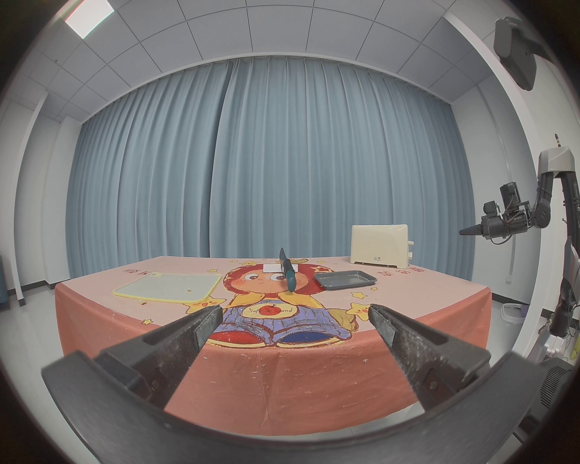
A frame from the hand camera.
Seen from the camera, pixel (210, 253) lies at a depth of 118cm.
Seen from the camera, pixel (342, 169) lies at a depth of 127cm.
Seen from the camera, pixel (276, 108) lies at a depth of 123cm.
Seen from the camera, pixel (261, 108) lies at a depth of 122cm.
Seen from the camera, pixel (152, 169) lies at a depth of 117cm.
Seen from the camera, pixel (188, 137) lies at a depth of 119cm.
